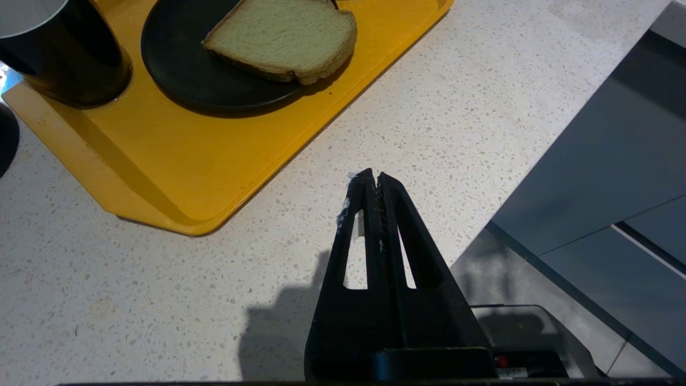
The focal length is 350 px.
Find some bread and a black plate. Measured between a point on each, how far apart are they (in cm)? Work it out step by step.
Bread: pixel (284, 39), depth ≈ 34.3 cm
Black plate: pixel (210, 87), depth ≈ 33.6 cm
Gap across the image ≈ 8.6 cm
Depth gap = 34.3 - 33.6 = 0.7 cm
Straight-line distance = √(gap across the image² + depth gap²) = √(8.6² + 0.7²) = 8.6 cm
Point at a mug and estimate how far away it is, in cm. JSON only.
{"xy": [60, 47], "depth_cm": 28.6}
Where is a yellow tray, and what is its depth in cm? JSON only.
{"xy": [170, 164], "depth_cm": 32.3}
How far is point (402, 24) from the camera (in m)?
0.388
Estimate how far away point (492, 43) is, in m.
0.378
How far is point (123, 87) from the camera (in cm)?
35.1
